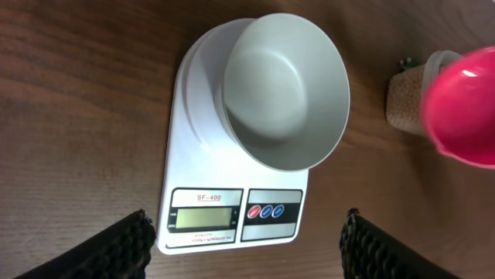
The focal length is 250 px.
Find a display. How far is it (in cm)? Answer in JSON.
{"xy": [193, 217], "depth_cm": 22.4}
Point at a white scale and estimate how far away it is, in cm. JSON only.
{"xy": [233, 201], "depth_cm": 24.0}
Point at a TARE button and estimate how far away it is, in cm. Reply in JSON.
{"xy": [267, 209], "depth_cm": 25.9}
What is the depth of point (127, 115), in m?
0.21
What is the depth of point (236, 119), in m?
0.22
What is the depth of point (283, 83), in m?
0.24
